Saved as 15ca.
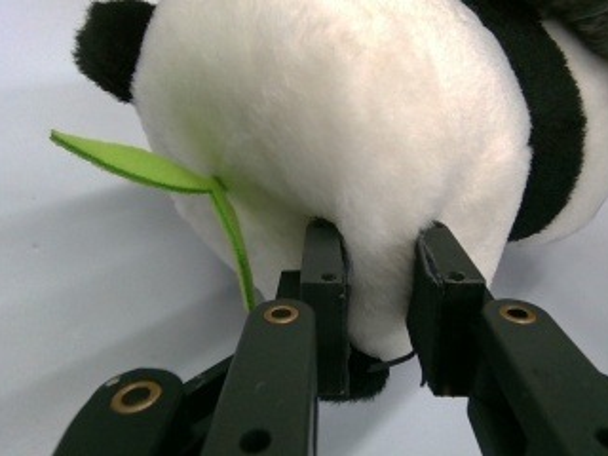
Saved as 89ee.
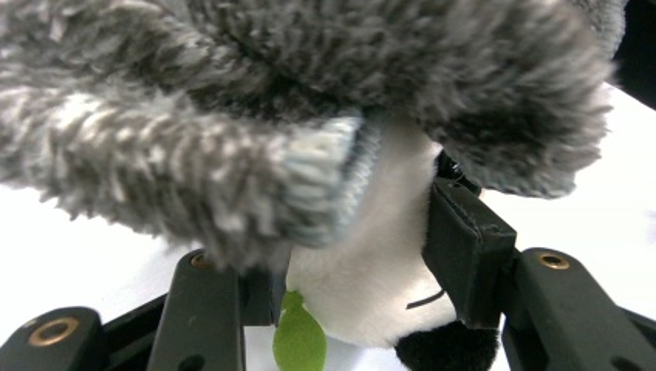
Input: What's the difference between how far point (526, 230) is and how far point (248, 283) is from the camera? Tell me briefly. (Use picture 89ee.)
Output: Point (526, 230) is farther by 16.9 cm.
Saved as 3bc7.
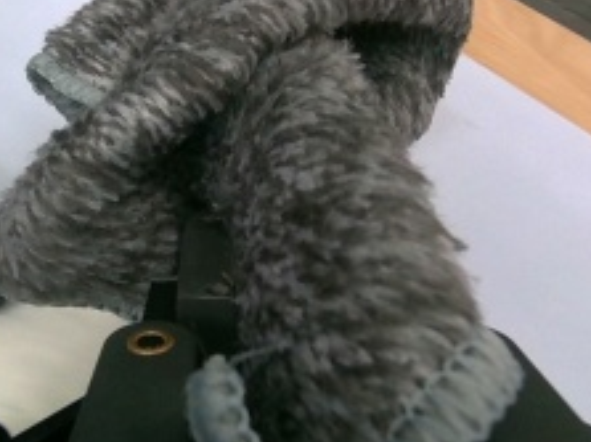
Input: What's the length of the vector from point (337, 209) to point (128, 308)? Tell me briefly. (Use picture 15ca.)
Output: It comes to 9.9 cm.
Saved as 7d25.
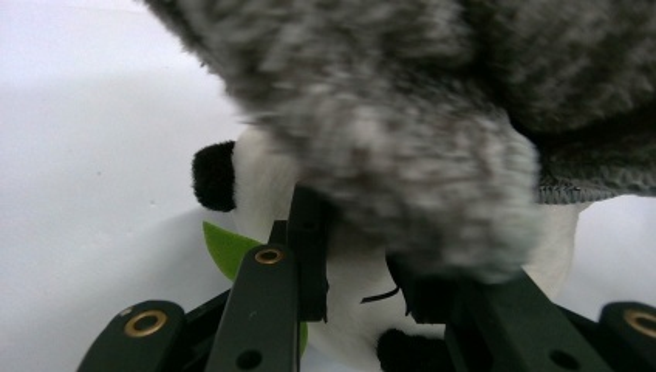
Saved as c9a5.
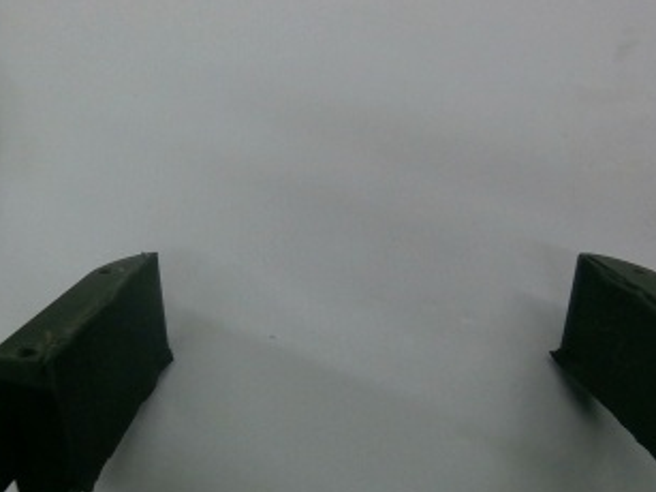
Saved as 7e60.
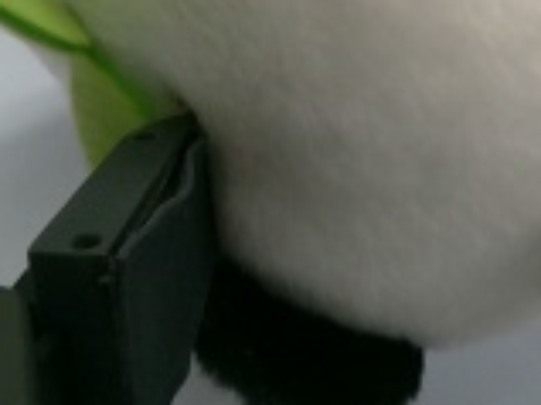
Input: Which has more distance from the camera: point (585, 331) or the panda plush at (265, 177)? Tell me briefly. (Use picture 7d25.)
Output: Looks like the panda plush at (265, 177).
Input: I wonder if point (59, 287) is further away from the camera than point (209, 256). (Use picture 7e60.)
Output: no
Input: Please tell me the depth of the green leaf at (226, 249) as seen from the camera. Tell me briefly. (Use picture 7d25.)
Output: I'd estimate 12.6 cm.
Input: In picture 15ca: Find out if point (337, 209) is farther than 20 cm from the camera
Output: no
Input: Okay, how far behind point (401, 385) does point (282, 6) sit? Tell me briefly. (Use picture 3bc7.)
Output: Looks like 2.5 cm.
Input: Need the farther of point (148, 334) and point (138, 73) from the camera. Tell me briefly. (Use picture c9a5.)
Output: Point (138, 73).
